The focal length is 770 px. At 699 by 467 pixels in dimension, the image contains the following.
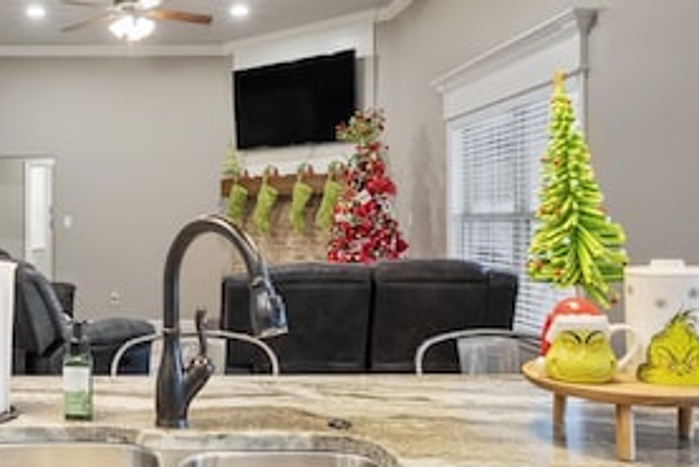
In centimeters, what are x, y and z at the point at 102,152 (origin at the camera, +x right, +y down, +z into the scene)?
(-254, -83, 755)

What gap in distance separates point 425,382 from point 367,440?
509mm

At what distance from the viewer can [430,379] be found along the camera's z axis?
1836mm

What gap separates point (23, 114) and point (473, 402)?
688 cm

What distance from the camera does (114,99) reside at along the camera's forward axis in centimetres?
755

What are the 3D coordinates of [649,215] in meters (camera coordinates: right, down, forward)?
(1.17, -0.08, 3.53)

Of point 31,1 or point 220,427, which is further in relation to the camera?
point 31,1

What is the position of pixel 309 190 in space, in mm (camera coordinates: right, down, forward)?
(-393, -377, 6863)

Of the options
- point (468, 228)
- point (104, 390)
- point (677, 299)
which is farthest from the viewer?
point (468, 228)

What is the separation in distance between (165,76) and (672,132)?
5452 mm

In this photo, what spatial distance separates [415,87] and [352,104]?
32.6 inches

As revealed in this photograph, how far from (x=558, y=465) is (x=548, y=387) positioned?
0.45ft

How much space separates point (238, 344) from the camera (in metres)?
3.67

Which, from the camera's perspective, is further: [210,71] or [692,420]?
[210,71]

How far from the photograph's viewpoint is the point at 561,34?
13.1 ft

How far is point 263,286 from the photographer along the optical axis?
1200 millimetres

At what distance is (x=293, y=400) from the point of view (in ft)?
5.12

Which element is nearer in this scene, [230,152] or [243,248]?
[243,248]

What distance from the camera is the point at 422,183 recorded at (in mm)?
6149

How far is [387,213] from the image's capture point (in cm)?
648

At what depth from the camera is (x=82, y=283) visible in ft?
24.7

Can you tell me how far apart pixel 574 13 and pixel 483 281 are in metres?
1.27

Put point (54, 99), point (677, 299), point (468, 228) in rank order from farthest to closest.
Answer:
point (54, 99), point (468, 228), point (677, 299)
